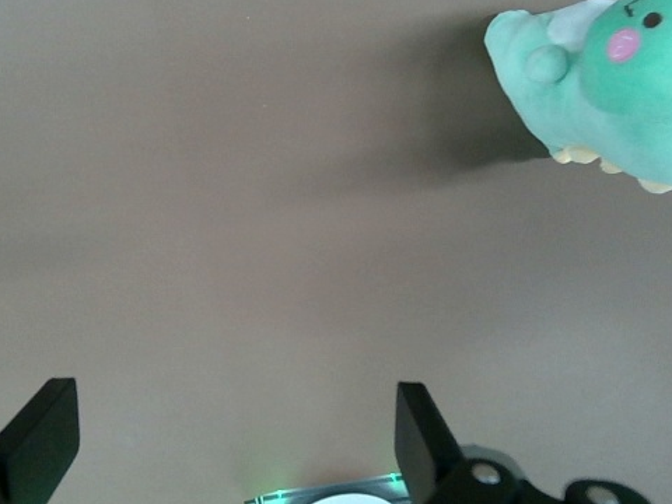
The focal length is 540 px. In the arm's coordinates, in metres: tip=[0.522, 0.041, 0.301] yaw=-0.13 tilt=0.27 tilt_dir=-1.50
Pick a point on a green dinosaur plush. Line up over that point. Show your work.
Green dinosaur plush: pixel (615, 83)
Where the gripper would land: (239, 132)
Offset right in the picture: about 0.209 m
Offset up in the picture: about 0.064 m
Picture right, in the arm's axes = (cos(yaw), sin(yaw)) = (cos(-0.13), sin(-0.13)) = (0.992, -0.130)
Picture up, in the arm's axes = (-sin(yaw), cos(yaw)) = (0.130, 0.992)
Move = offset right * picture right + offset up * picture up = 0.209 * (0.992, -0.130) + 0.064 * (0.130, 0.992) = (0.216, 0.036) m
Goal = tip + move = (0.522, 0.041) + (0.216, 0.036) = (0.738, 0.077) m
Distance to move = sqrt(0.216^2 + 0.036^2) = 0.219 m
Lined up before moving (within 0.02 m)? 0.219 >= 0.02, so no
